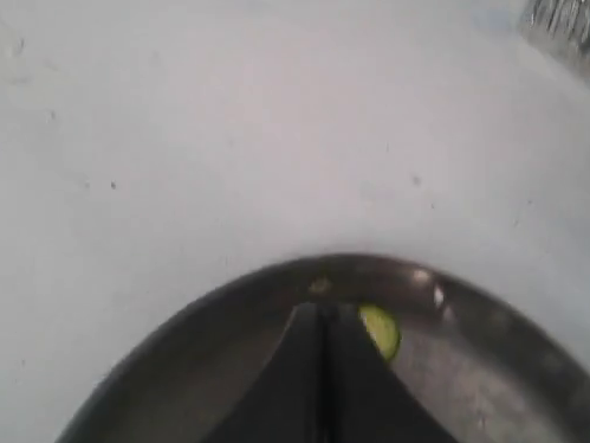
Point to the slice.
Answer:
(378, 331)

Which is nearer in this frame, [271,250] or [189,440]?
[189,440]

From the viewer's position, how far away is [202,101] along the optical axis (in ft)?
0.885

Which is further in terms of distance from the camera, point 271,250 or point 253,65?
point 253,65

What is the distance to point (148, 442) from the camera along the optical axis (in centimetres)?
19.3

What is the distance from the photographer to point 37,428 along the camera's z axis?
7.21 inches

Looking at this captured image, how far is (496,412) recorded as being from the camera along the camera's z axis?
9.58 inches

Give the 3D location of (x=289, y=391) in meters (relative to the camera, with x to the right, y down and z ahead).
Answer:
(-0.001, 0.024, 0.084)

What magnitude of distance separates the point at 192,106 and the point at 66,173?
0.213ft

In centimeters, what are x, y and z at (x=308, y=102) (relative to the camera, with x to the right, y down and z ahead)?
(0.7, -6.1, 29.6)

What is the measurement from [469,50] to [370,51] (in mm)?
84

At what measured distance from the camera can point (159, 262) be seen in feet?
0.729

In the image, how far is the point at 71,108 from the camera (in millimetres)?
244

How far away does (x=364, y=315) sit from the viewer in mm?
240

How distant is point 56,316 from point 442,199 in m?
0.189

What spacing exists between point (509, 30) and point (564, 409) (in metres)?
0.273

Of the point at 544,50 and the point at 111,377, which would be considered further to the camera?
the point at 544,50

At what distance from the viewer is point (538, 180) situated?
0.338m
